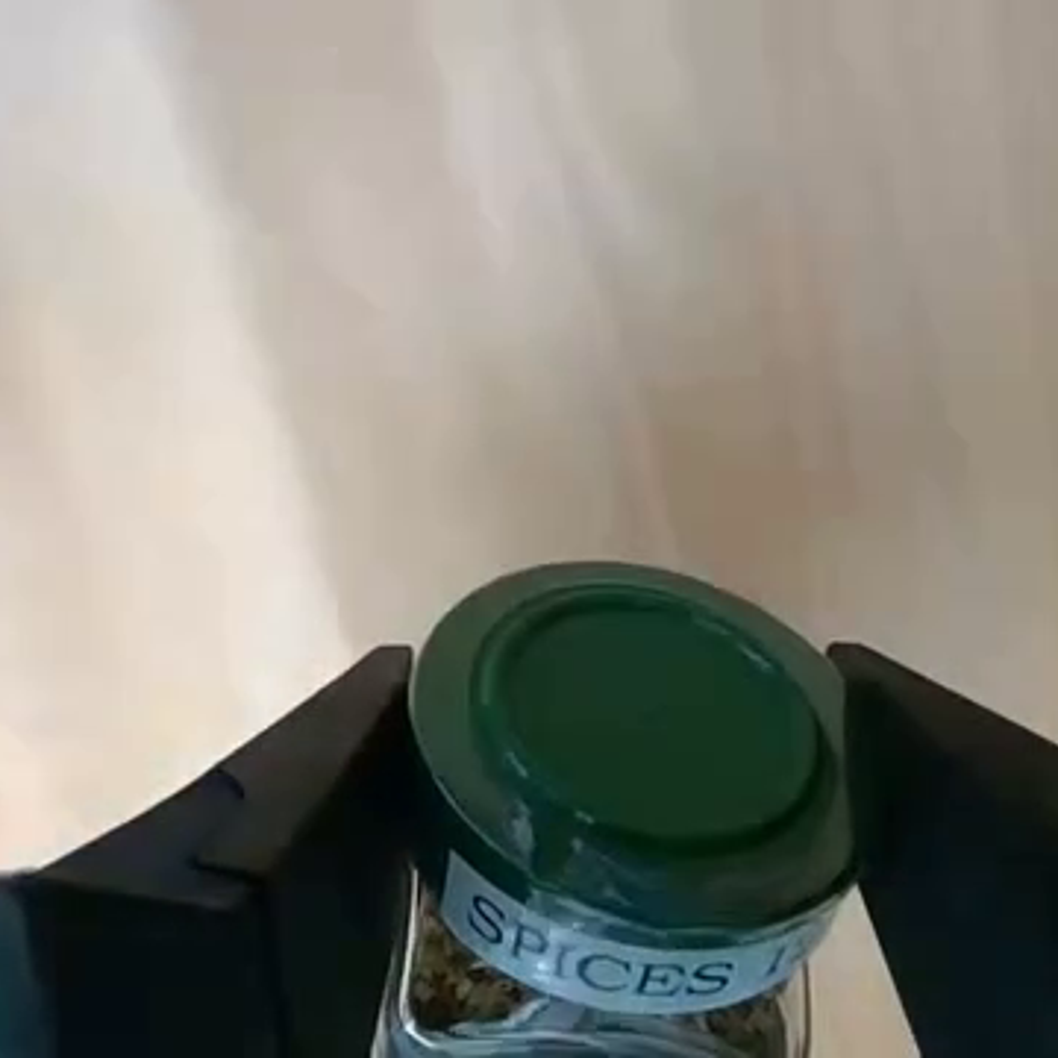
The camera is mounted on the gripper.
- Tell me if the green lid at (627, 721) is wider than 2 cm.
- Yes
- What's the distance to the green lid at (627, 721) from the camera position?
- About 8.5 cm
